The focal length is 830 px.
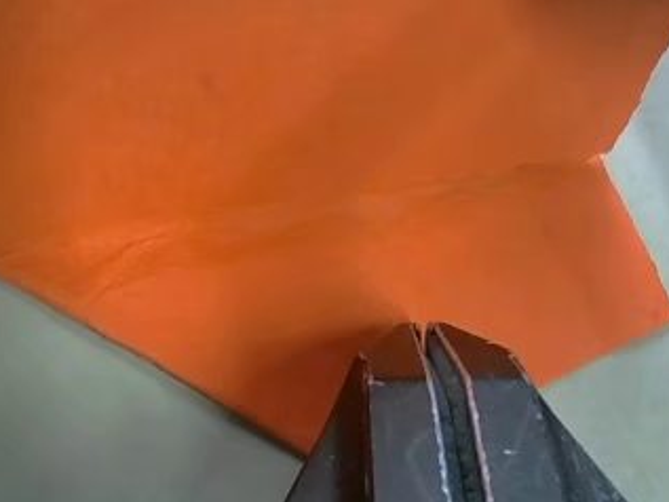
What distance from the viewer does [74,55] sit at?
0.079 meters

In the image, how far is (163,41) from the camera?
82 millimetres

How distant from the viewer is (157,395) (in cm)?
8.9

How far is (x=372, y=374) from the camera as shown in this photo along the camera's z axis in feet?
0.249

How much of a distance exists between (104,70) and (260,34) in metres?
0.016

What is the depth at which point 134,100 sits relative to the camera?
0.281ft

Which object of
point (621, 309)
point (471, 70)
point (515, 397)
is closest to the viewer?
point (515, 397)

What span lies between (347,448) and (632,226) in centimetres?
9.0

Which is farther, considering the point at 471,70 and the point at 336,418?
the point at 471,70

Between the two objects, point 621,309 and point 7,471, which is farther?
point 621,309

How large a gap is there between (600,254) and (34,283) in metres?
0.088

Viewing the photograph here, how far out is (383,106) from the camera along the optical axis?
0.102 meters

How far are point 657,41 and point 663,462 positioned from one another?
64 mm

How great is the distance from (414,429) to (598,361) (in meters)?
0.066

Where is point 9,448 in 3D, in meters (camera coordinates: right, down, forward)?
(-0.032, 0.019, 0.081)

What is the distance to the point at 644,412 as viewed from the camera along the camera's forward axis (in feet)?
0.425

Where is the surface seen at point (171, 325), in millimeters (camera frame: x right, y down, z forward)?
(-18, 8, 92)

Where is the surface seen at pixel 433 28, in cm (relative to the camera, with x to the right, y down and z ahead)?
(1.1, -2.5, 9.6)

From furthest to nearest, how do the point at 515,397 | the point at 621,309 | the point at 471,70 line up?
1. the point at 621,309
2. the point at 471,70
3. the point at 515,397

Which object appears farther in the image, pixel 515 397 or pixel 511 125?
pixel 511 125

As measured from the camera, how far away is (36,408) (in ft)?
0.275

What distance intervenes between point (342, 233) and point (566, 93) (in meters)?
0.037

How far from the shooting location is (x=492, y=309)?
0.384 feet
